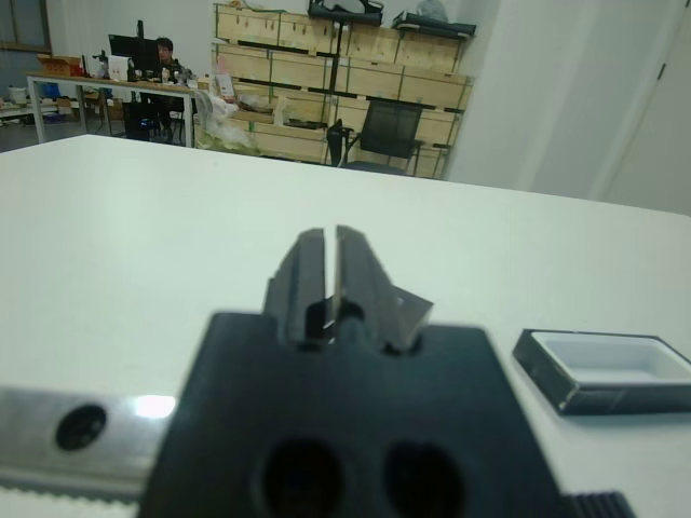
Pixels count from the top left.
> how much further is the spot at pixel [495, 41] than the spot at pixel [253, 258] from the cam
(in cm) Number only.
162.2
> Tell me the distance from the viewpoint to the spot at pixel [242, 300]. (in cm) Number only.
23.0
> how far is the spot at pixel [656, 139] from the spot at pixel [624, 298] in real life
(in cm) Number only.
213.3
> What depth would a depth sensor at the camera report for the spot at pixel [673, 447] in cm? Number only.
15.7
